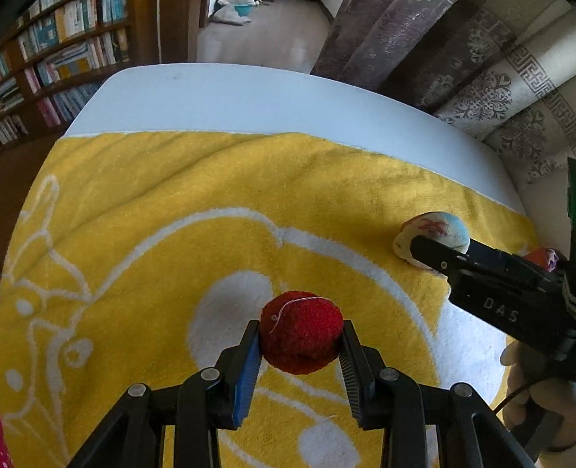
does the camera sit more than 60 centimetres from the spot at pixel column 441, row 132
no
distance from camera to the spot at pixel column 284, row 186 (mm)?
212 millimetres, roughly.
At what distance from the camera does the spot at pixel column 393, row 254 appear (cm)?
I'd say 20.7 centimetres.
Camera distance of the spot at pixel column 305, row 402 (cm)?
Estimated at 14.0 centimetres.
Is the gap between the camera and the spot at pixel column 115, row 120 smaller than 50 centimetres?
yes
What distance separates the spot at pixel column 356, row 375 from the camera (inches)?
Depth: 2.9 inches.
